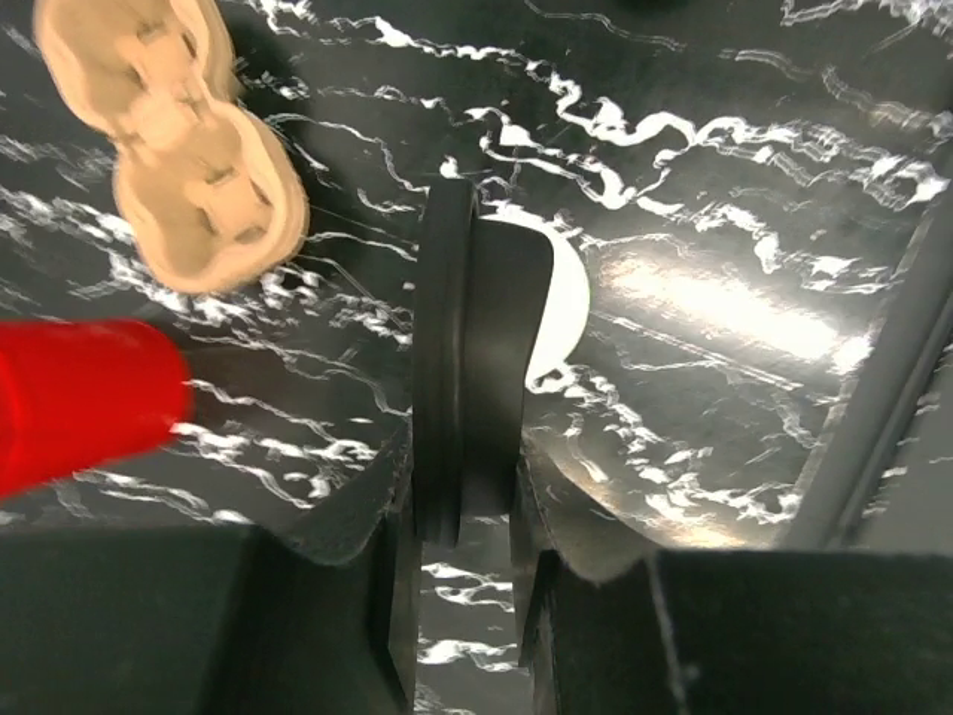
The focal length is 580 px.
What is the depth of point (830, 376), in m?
0.363
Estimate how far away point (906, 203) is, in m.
0.347
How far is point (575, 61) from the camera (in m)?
0.372
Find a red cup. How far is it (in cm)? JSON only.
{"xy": [94, 393], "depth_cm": 36.1}
